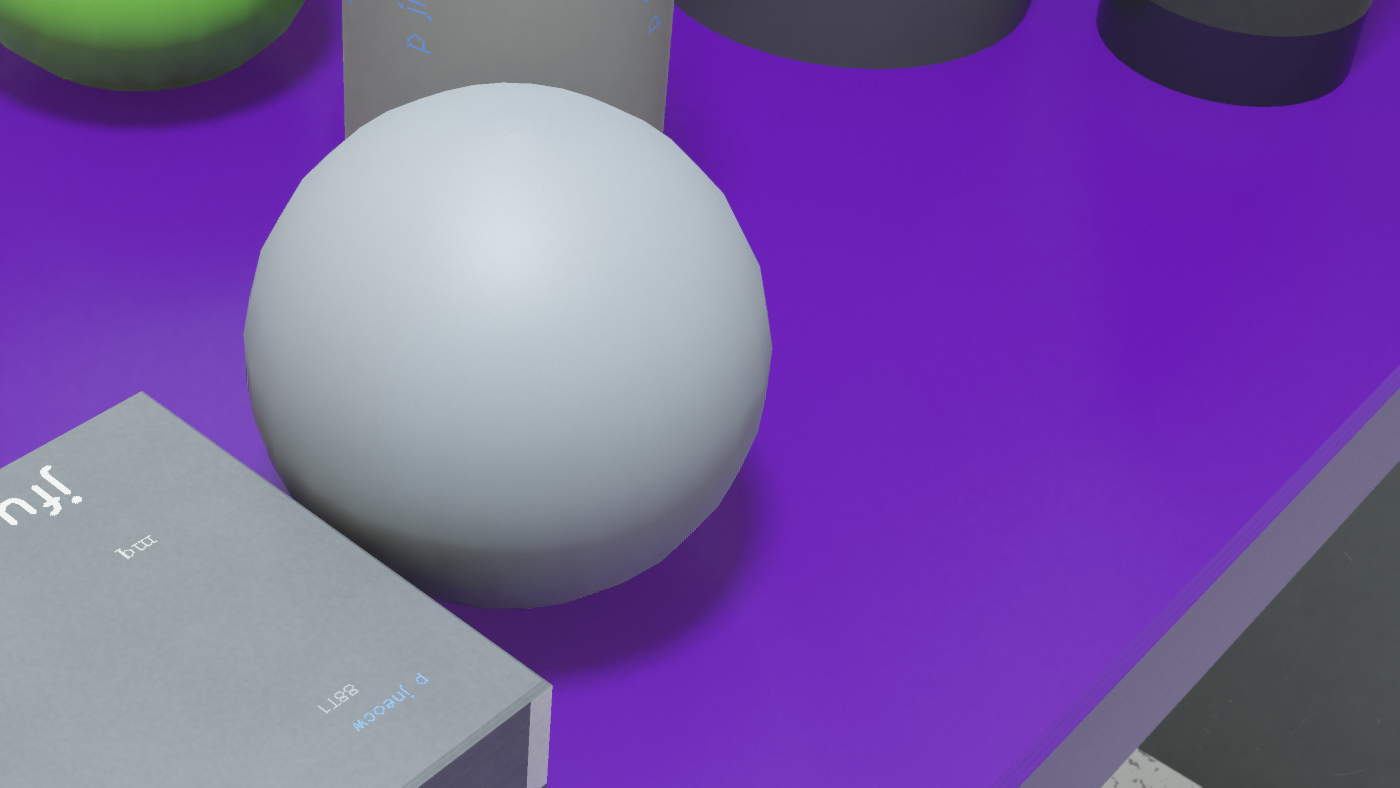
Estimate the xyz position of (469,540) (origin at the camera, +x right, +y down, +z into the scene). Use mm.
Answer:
(-27, 17, 259)

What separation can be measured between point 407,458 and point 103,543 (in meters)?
0.038

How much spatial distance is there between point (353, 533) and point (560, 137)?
5.4 cm

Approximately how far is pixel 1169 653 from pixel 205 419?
0.463 feet

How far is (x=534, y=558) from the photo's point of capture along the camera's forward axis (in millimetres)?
262

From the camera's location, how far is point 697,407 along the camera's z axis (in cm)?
26.1

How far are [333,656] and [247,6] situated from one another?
14.8 cm

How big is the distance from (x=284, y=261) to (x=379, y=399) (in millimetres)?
23

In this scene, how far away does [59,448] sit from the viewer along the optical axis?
0.886 feet

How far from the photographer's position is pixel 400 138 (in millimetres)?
263

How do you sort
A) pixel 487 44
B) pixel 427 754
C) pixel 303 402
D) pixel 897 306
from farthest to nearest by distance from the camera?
1. pixel 897 306
2. pixel 487 44
3. pixel 303 402
4. pixel 427 754

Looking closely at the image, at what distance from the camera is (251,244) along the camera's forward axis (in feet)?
1.152

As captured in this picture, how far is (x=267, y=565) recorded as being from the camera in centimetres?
25.7

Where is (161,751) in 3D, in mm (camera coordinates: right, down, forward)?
(-57, 38, 235)

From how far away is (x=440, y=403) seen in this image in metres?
0.251

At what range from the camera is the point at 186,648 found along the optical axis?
0.808 ft

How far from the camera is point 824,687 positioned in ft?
0.942

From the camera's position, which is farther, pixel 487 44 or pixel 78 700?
pixel 487 44

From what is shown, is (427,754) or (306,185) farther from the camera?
(306,185)

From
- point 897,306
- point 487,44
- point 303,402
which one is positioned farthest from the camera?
point 897,306

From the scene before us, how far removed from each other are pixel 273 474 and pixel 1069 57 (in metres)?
0.184

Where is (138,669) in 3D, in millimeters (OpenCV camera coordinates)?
(-62, 30, 243)
